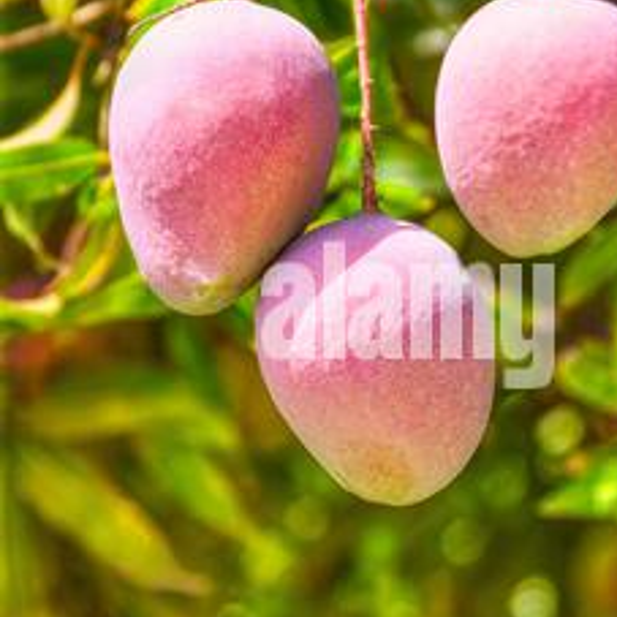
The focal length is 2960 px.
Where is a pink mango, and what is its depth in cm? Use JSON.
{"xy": [221, 148], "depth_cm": 105.0}
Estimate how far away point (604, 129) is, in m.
1.052
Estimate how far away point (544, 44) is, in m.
1.047
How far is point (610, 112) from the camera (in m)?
1.052
